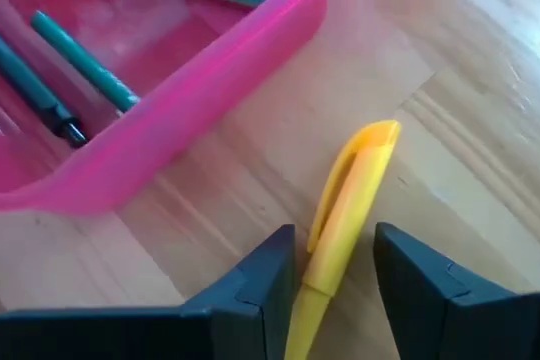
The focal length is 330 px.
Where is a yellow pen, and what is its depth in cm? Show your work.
Location: (342, 214)
Edges: (312, 229), (354, 245)
Size in pixels = √((354 − 312)² + (245 − 229)²) = 45 px
Real size ≈ 1.5 cm
Depth = focal length × real size / size in pixels = 330 × 1.5 / 45 = 11.0 cm
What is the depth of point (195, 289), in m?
0.110
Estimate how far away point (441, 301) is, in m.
0.061
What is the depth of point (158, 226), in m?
0.116
